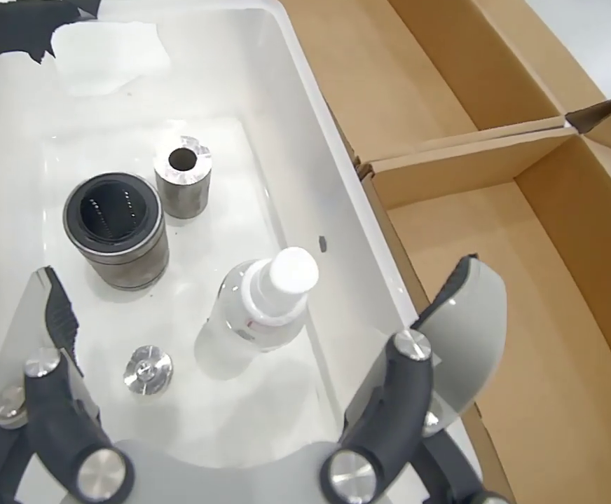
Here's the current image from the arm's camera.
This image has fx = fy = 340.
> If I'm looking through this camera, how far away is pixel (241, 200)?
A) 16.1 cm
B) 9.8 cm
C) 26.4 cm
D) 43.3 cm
C) 26.4 cm
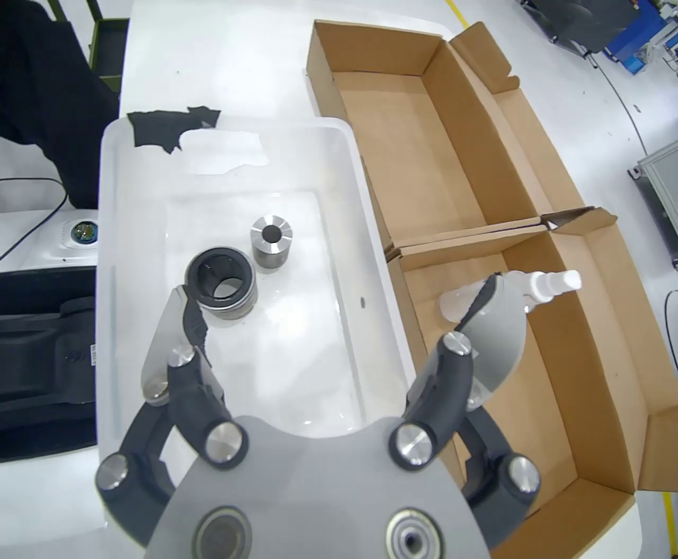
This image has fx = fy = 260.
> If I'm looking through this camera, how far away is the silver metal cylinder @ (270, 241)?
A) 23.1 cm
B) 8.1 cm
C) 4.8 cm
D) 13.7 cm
A) 23.1 cm
